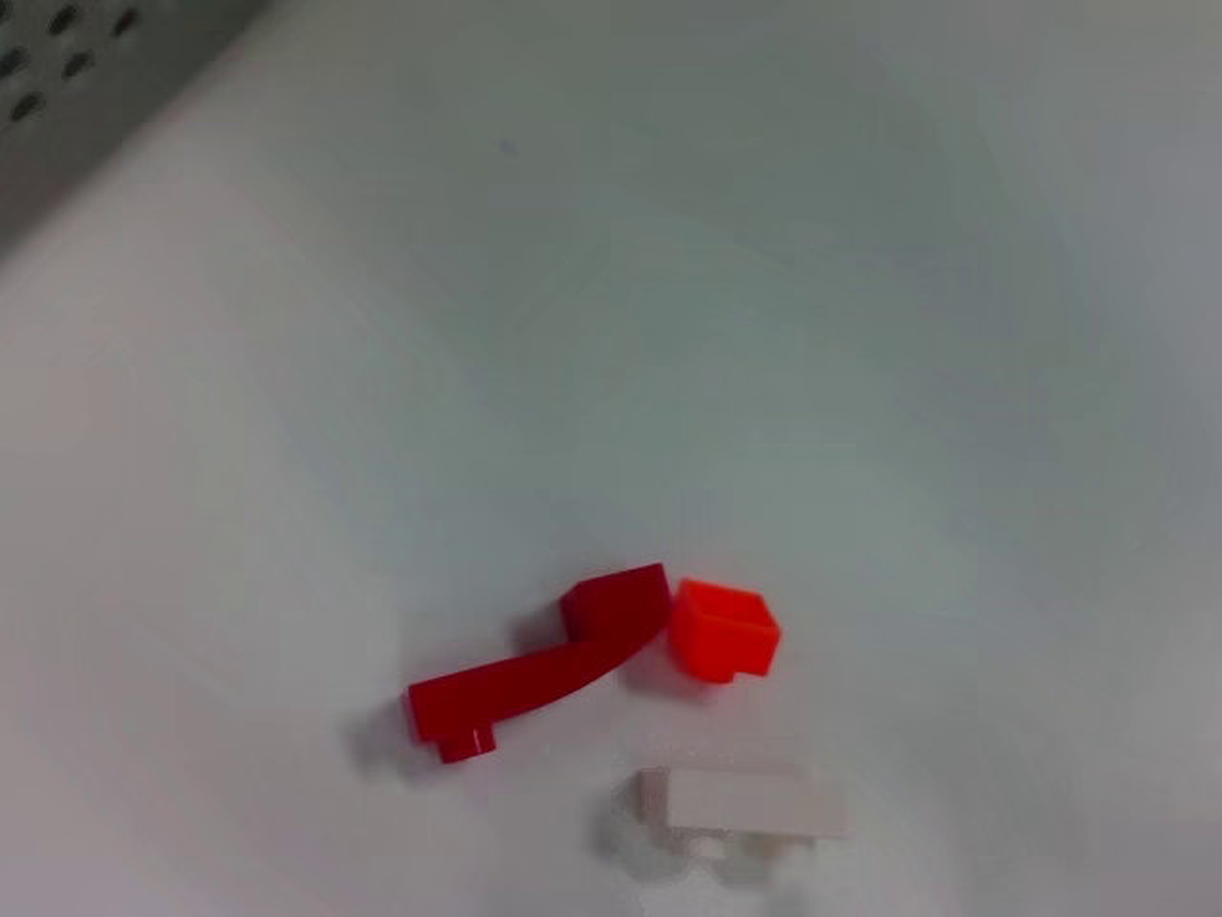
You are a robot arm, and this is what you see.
Is the orange-red block at x=722, y=629 over 0.008 metres across?
yes
In camera-relative terms, what left/right, up/down and forward/back movement carries the orange-red block at x=722, y=629 to the position of the red block at x=617, y=612?
0.018 metres left, 0.003 metres up, 0.001 metres back
